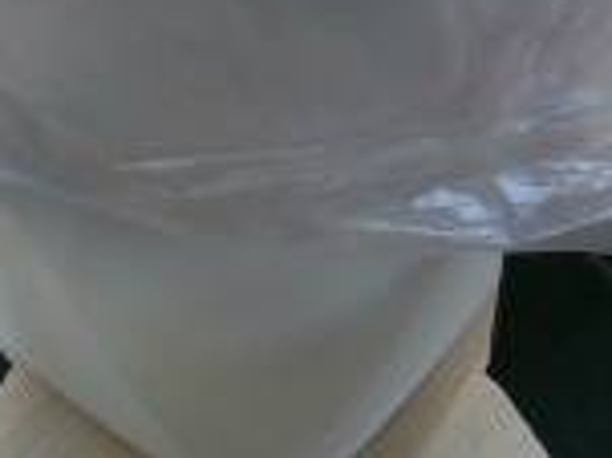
Pixel [431, 70] sits 0.075 m from the camera.
Measured in 3D, the distance from pixel [512, 156] to pixel [168, 131] is 0.030 m.
distance from pixel [253, 395] to pixel [431, 70] is roughly 0.054 m
The distance between the lens and pixel [609, 91] is 0.080 m.
In this image, the depth of pixel [589, 38] is roughly 0.076 m.
Pixel [168, 131] has a depth from the camera of 0.077 m.
Along the camera's viewing axis, pixel [62, 383] is 0.149 m out.
Pixel [512, 156] sits 0.081 m from the camera.
